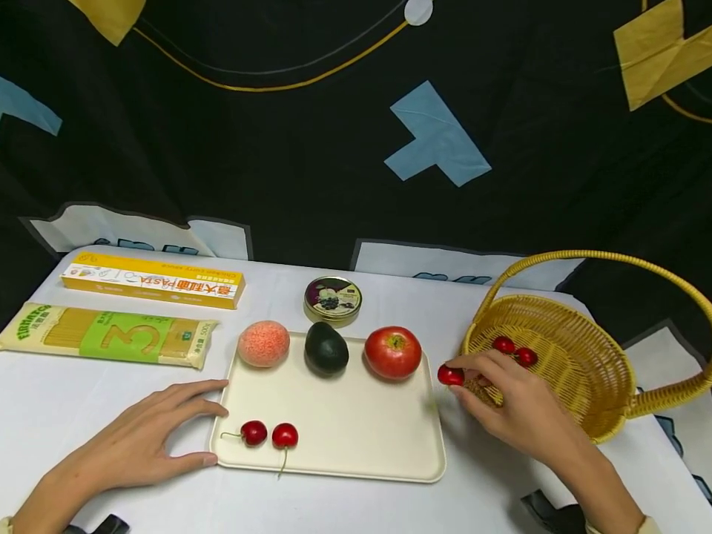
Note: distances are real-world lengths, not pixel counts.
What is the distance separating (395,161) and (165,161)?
1.040ft

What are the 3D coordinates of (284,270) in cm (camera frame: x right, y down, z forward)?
(-14.2, 0.8, 69.9)

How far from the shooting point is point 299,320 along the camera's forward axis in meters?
0.599

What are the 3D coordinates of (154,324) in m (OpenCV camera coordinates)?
(-0.304, 0.097, 0.519)

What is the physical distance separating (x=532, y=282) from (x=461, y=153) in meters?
0.393

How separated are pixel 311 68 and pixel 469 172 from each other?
0.258 m

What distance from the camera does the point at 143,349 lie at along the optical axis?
1.602ft

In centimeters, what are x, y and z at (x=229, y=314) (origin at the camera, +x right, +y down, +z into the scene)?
(-21.0, 8.8, 57.9)

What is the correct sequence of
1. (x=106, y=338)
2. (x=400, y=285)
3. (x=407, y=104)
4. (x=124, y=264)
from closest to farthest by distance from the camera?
1. (x=407, y=104)
2. (x=106, y=338)
3. (x=124, y=264)
4. (x=400, y=285)

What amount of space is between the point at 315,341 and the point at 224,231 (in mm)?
293

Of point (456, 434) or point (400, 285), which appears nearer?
point (456, 434)

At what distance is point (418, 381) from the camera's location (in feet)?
1.811

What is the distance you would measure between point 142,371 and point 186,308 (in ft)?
0.395

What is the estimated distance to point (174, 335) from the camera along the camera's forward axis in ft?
1.679

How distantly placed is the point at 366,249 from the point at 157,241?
39.0cm

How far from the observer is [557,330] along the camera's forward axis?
2.178 ft

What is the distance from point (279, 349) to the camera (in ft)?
1.641

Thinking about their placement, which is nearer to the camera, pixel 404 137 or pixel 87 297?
pixel 404 137

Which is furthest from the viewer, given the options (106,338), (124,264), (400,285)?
(400,285)

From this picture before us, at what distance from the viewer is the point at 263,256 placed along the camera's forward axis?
2.228ft

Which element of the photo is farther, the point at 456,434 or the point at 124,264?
the point at 124,264

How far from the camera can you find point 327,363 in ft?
1.692

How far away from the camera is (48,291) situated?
0.537m
